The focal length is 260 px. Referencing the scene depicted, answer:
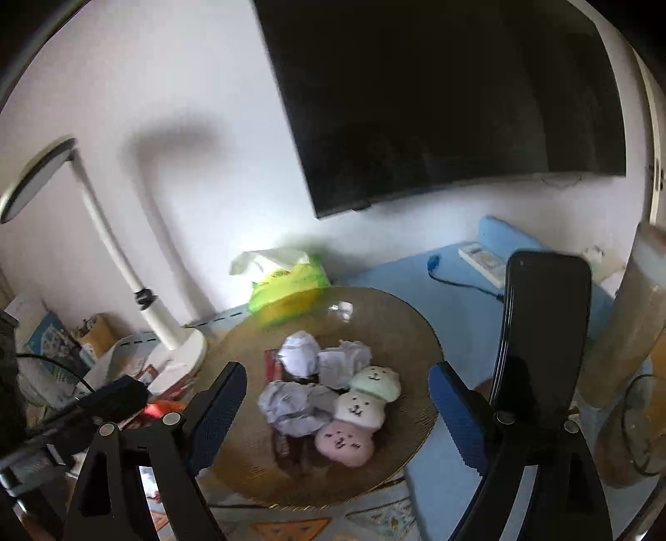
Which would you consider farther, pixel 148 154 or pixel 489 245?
pixel 489 245

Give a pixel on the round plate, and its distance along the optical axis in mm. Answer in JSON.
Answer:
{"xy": [416, 333], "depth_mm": 242}

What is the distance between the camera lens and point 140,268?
0.380 m

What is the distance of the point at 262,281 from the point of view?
388 millimetres

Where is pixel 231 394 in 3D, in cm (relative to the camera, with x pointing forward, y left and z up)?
(8.9, 4.0, -3.9)

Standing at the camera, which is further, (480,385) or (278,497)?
(480,385)

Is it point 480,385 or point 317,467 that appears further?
point 480,385

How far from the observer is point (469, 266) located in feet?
1.288

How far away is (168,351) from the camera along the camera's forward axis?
0.387 metres

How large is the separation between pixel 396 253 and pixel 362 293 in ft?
0.446

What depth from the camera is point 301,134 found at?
22.9 centimetres

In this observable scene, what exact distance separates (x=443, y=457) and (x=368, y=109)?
0.352 meters

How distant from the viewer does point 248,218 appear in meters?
0.357

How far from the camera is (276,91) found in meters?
0.254

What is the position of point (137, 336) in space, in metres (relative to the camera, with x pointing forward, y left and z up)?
(0.447, 0.444, -0.100)

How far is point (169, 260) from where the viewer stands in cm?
38.1

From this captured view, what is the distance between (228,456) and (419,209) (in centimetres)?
40.2

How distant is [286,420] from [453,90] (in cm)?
39.4
